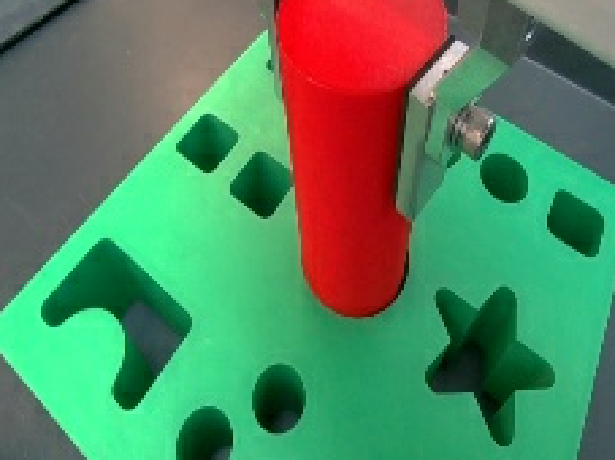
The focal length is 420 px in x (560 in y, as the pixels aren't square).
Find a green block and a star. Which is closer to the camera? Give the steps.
Green block: at (516, 261), depth ≈ 20.7 cm
Star: at (483, 355), depth ≈ 23.1 cm
Comparison: 20.7 < 23.1
Closer: green block
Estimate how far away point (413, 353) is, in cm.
18.5
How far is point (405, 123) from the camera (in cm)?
12.6
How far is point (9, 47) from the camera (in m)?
0.325
